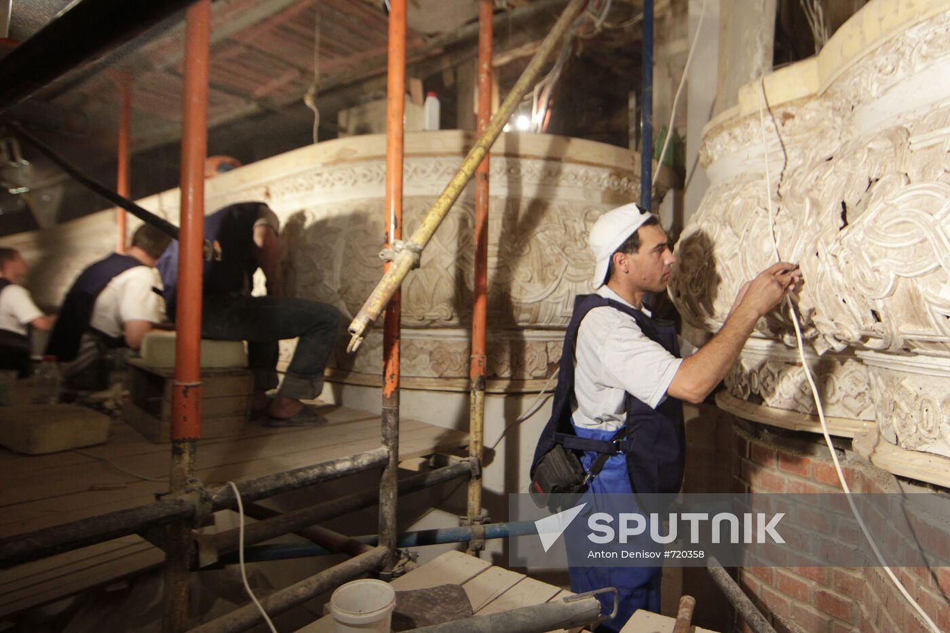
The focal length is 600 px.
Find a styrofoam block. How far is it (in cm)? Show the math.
Location: (209, 351)
Edges: (142, 347), (246, 355)
Span in the image = sqrt((246 - 142)^2 + (355 - 347)^2) = 104 px
Actual span ≈ 42.8 cm
Depth = focal length * actual span / span in the image = 600 * 42.8 / 104 = 246.9 cm
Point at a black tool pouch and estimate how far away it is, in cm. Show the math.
Location: (568, 472)
Edges: (531, 498), (626, 433)
Span in the image = sqrt((626 - 531)^2 + (498 - 433)^2) = 115 px
Actual span ≈ 38.9 cm
Depth = focal length * actual span / span in the image = 600 * 38.9 / 115 = 203.0 cm
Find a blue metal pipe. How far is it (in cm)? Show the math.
Location: (373, 538)
Edges: (214, 566), (536, 526)
Span in the image = sqrt((536 - 214)^2 + (566 - 526)^2) = 324 px
Actual span ≈ 112.2 cm
Depth = focal length * actual span / span in the image = 600 * 112.2 / 324 = 207.8 cm
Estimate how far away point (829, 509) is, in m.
1.90
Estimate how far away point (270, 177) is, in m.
3.29
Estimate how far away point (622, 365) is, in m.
1.86
